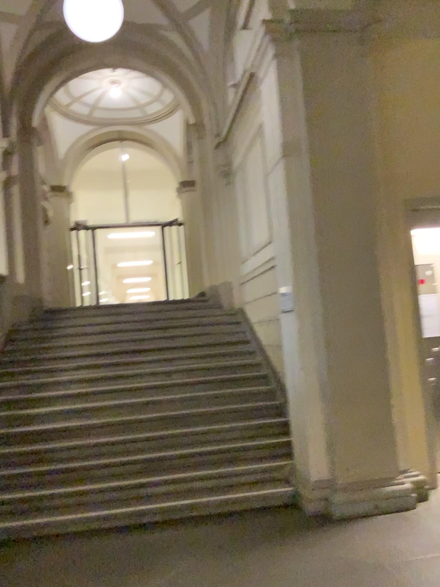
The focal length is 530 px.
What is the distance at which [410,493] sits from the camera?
4418mm

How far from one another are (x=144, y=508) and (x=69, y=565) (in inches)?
36.6

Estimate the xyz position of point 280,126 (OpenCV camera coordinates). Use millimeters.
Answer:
(554, -1512, 4831)

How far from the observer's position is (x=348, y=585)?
10.3 feet

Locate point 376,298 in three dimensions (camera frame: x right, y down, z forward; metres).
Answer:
(1.36, 0.04, 4.61)

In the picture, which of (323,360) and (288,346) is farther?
(288,346)

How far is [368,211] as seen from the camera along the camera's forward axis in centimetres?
467

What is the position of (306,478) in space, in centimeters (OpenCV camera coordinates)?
(74, 159, 456)

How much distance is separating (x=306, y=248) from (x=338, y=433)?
159 centimetres

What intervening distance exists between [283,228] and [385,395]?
5.57 ft

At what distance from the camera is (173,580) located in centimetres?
341

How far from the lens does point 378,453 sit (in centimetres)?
450

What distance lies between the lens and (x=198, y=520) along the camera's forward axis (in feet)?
14.7

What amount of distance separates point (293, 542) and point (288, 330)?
1747mm

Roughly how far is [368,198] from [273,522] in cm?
287

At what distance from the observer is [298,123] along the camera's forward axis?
4.72 m

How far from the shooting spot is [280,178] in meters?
4.74

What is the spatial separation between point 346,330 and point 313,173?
1390mm

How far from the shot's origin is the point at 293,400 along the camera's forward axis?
476 centimetres
